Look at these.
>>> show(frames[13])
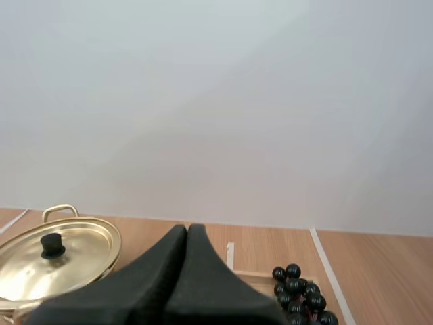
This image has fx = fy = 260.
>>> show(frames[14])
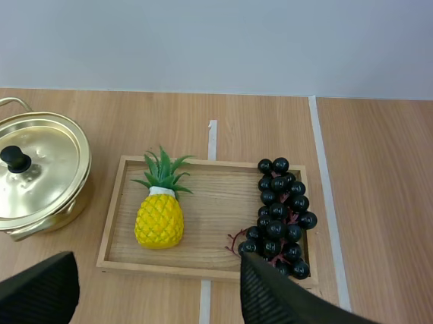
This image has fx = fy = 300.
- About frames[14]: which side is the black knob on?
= left
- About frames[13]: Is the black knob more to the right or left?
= left
